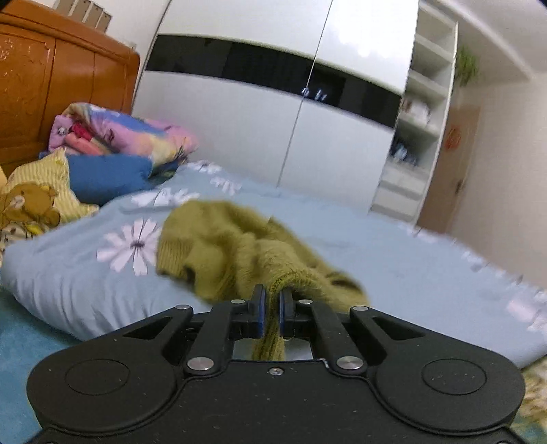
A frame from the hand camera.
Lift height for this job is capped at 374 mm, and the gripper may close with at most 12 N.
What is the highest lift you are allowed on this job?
374 mm

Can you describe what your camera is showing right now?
I see a bedroom with an olive-green garment lying on a pale blue floral bed, a white wardrobe with dark panels behind it, and black gripper parts in the foreground.

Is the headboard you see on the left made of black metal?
No, the headboard on the left is brown and looks wooden.

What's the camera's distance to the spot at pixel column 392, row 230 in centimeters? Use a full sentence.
Seen from the camera, the spot at pixel column 392, row 230 lies at a depth of 103.6 centimetres.

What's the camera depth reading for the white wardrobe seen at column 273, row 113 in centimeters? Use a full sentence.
The depth of the white wardrobe seen at column 273, row 113 is 144.3 centimetres.

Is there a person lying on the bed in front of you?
No, nobody is there.

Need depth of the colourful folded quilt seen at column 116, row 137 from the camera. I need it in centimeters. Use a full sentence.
Relative to the camera, the colourful folded quilt seen at column 116, row 137 sits at a depth of 65.8 centimetres.

